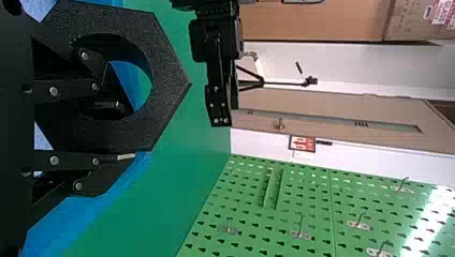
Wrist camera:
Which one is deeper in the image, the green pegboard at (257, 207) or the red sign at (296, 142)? The red sign.
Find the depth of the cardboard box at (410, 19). 200.3 centimetres.
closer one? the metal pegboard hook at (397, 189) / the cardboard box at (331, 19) The metal pegboard hook.
